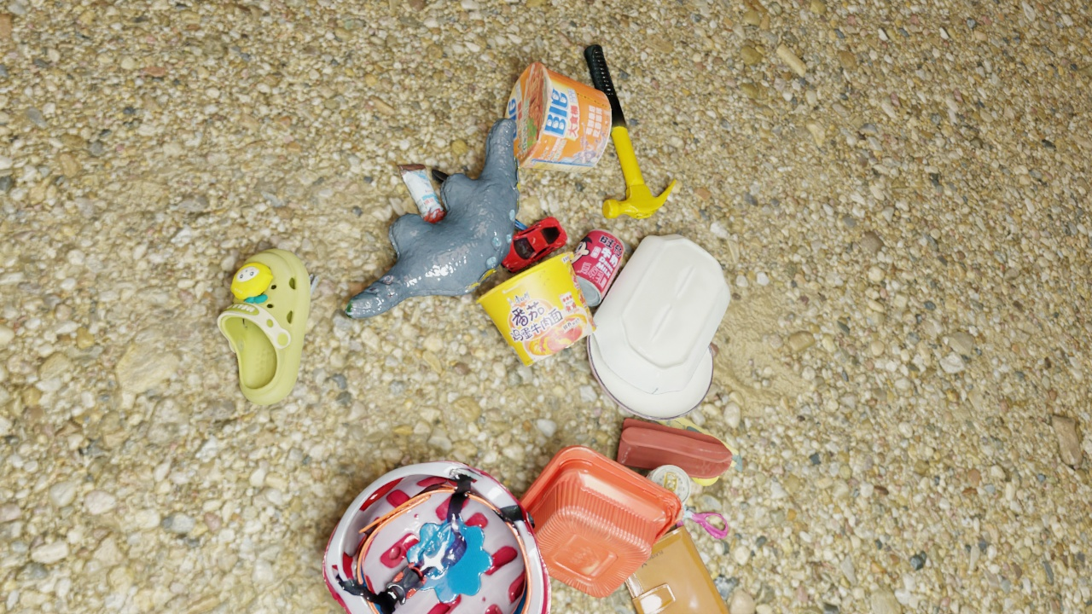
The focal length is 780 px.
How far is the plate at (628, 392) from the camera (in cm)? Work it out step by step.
Opposite edges: (589, 368), (711, 383)
Actual size across the view ≈ 17.0 cm
Size in pixels = √((711 − 589)² + (383 − 368)²) = 123 px
Distance from the camera = focal length × actual size ÷ size in pixels = 780 × 17.0 ÷ 123 = 107.8 cm
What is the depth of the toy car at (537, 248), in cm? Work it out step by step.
Opposite edges: (501, 264), (562, 227)
Actual size across the view ≈ 10.0 cm
Size in pixels = √((562 − 501)² + (264 − 227)²) = 71 px
Distance from the camera = focal length × actual size ÷ size in pixels = 780 × 10.0 ÷ 71 = 109.9 cm
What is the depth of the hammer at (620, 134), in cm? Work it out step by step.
Opposite edges: (595, 44), (615, 217)
Actual size across the view ≈ 27.3 cm
Size in pixels = √((615 − 595)² + (217 − 44)²) = 174 px
Distance from the camera = focal length × actual size ÷ size in pixels = 780 × 27.3 ÷ 174 = 122.4 cm
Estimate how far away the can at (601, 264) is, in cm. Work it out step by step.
Opposite edges: (620, 240), (586, 303)
Actual size across the view ≈ 10.1 cm
Size in pixels = √((620 − 586)² + (303 − 240)²) = 72 px
Distance from the camera = focal length × actual size ÷ size in pixels = 780 × 10.1 ÷ 72 = 109.4 cm
